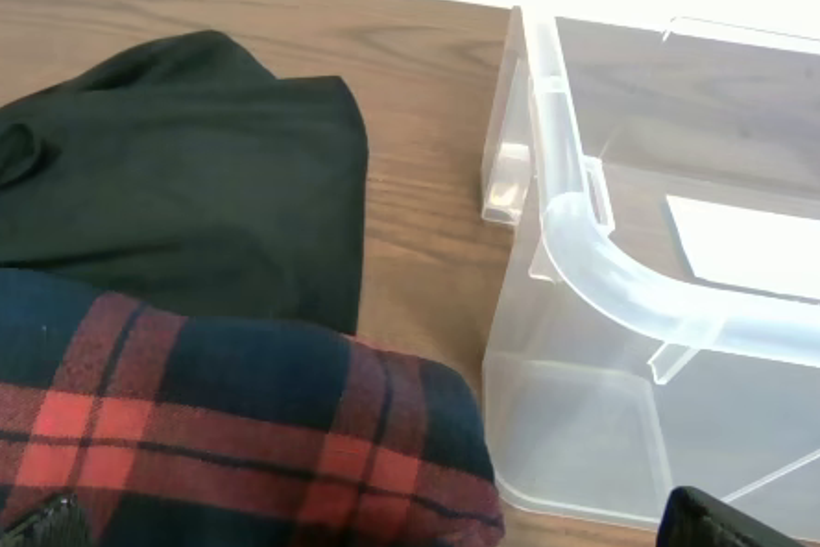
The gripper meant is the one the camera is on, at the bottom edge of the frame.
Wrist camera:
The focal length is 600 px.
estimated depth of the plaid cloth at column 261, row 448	17 centimetres
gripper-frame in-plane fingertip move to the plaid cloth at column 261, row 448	left by 3 centimetres and down by 4 centimetres
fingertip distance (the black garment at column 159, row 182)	20 centimetres
